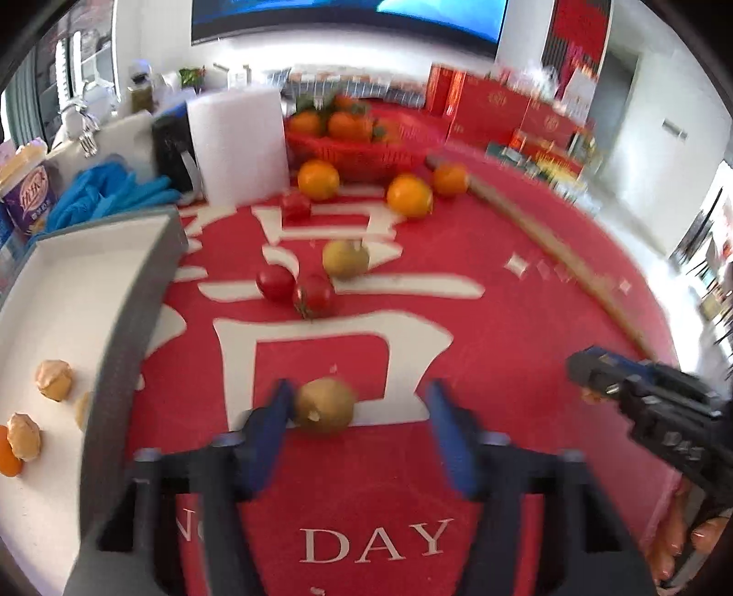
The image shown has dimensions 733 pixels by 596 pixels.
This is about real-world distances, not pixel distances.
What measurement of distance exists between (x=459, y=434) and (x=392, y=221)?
0.590ft

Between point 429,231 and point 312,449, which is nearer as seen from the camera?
point 312,449

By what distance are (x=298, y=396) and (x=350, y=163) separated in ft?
0.633

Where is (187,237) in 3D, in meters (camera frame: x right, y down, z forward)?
(-0.137, -0.060, 0.188)

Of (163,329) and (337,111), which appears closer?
(163,329)

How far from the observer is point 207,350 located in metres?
0.135

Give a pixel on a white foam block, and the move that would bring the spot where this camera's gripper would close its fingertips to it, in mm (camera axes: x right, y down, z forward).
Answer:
(238, 142), offset (-93, -165, 42)

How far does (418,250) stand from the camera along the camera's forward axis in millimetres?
201

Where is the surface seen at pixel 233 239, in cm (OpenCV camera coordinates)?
(-9.3, -5.4, 18.9)

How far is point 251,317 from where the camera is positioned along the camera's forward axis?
0.151 metres

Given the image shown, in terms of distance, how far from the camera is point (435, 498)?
0.104m

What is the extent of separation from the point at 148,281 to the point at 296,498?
140 millimetres

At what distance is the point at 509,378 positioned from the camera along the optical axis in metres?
0.144

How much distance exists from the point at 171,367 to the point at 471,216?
0.269 metres

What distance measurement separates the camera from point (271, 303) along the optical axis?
0.520 feet

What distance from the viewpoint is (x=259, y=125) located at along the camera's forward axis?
0.172 m

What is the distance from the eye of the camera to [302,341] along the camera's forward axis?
0.146 metres

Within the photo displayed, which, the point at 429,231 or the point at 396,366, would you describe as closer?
the point at 396,366
